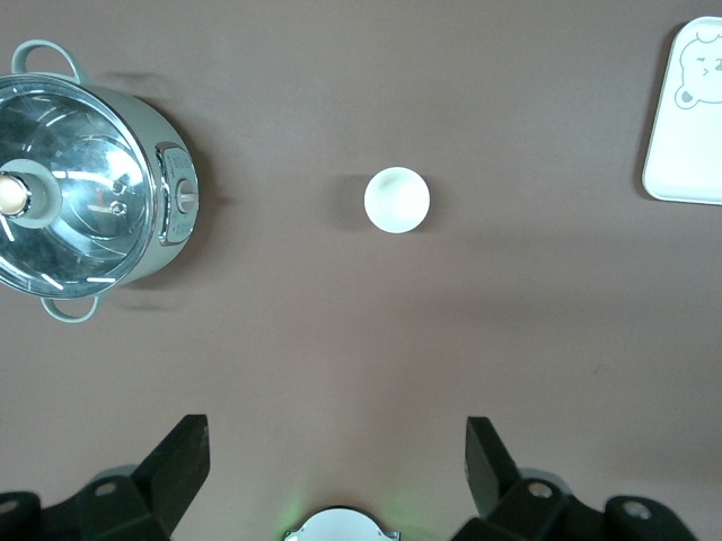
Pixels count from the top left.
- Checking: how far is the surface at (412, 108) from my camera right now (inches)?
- roughly 22.5 in
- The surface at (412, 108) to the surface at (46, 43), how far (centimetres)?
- roughly 41.0 cm
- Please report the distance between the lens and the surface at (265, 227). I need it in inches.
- roughly 24.0 in
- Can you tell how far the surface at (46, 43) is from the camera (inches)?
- roughly 17.7 in
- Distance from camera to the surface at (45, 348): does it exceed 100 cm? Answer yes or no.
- no
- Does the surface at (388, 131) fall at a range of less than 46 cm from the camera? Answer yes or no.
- no
